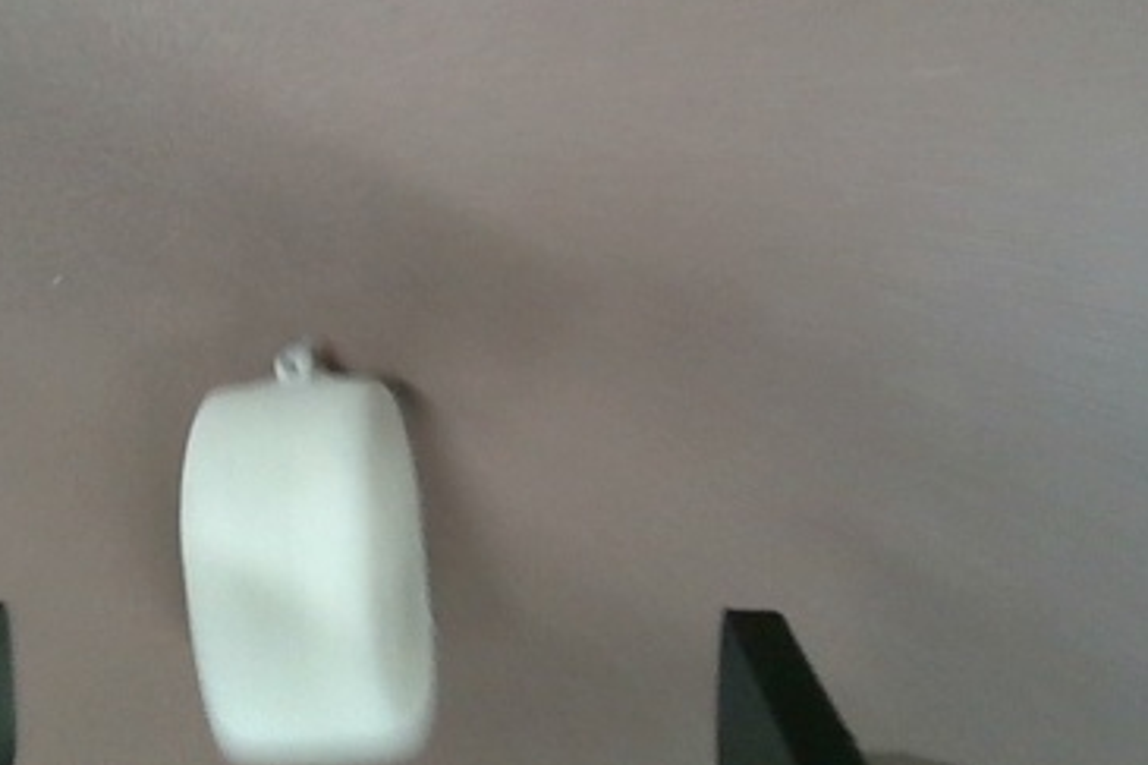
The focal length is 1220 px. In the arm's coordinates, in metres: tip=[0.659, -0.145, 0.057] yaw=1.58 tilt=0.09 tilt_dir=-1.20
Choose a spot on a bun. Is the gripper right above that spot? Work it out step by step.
Bun: at (309, 571)
Spot straight below the gripper: (383, 616)
Offset right in the picture ≈ -0.011 m
Offset up in the picture ≈ 0.008 m
Picture right, in the arm's axes = (cos(yaw), sin(yaw)) = (cos(1.58), sin(1.58)) = (-0.009, 1.000)
Picture up, in the arm's axes = (-sin(yaw), cos(yaw)) = (-1.000, -0.009)
Move = offset right * picture right + offset up * picture up = -0.011 * (-0.009, 1.000) + 0.008 * (-1.000, -0.009) = (-0.008, -0.011) m
Target = tip + move = (0.659, -0.145) + (-0.008, -0.011) = (0.651, -0.156) m
Distance to move = sqrt((-0.008)^2 + (-0.011)^2) = 0.014 m
Lined up (within 0.02 m)? 0.014 < 0.02, so yes
